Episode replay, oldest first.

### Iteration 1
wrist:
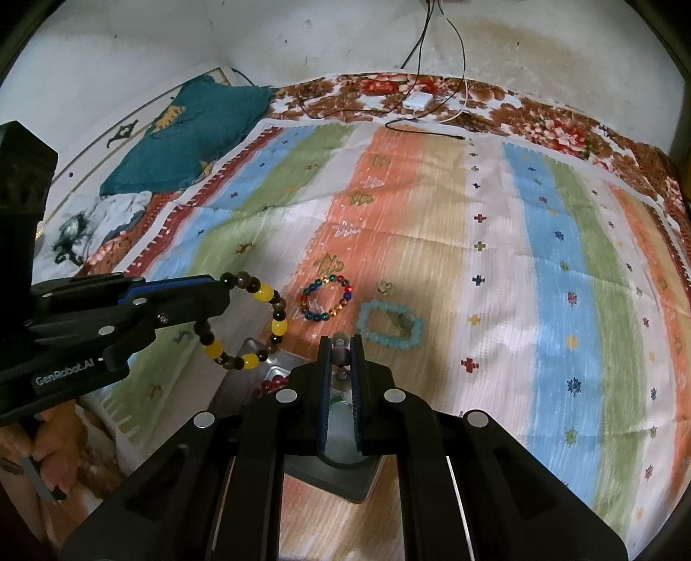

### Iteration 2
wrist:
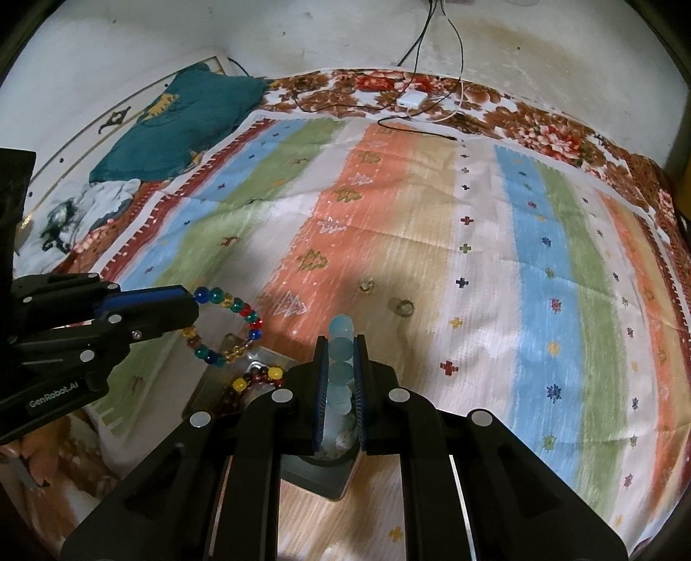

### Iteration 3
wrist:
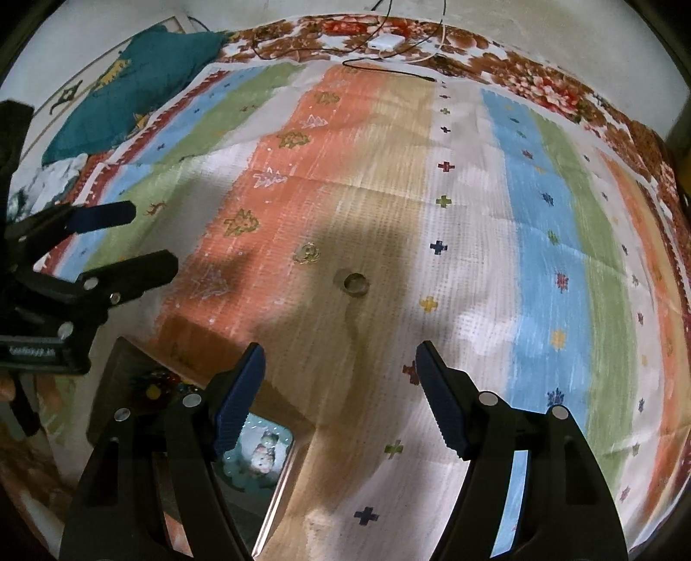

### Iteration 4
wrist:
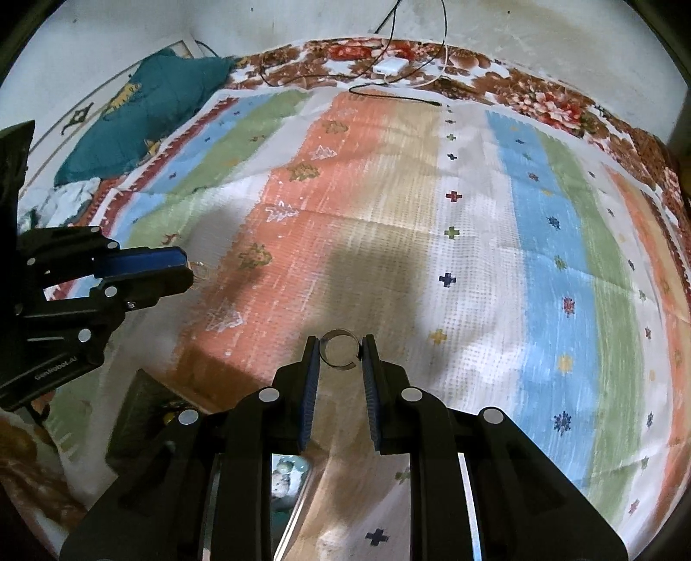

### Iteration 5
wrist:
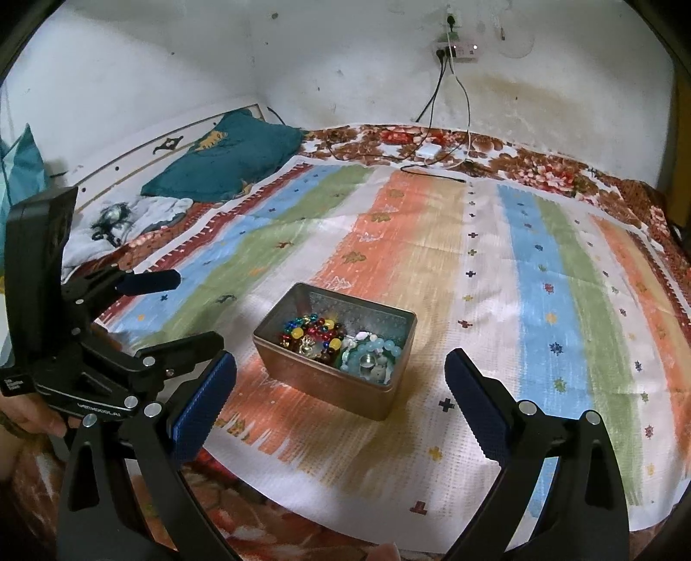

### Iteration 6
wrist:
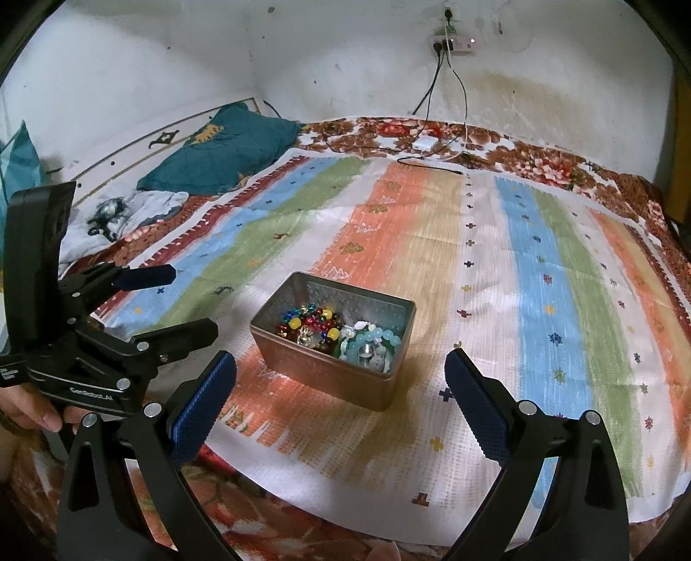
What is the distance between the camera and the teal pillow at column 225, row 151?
72.5 cm
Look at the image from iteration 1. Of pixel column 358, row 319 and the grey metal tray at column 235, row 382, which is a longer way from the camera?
pixel column 358, row 319
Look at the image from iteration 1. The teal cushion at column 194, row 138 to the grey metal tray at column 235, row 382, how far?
68.4 cm
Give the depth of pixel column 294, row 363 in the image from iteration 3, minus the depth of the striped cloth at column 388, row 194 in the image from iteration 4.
-10.6 cm
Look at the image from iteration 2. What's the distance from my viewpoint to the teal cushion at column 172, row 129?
52.4 cm
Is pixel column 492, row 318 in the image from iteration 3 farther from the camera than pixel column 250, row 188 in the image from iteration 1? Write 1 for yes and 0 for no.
0
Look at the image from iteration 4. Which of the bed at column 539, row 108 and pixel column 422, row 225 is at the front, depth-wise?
pixel column 422, row 225
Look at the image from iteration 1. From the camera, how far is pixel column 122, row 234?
45.9 cm
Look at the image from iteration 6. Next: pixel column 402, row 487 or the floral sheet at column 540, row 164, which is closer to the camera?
pixel column 402, row 487
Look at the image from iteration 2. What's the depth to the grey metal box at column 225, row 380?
22.1 cm
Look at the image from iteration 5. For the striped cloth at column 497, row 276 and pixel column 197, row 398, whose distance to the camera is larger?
the striped cloth at column 497, row 276
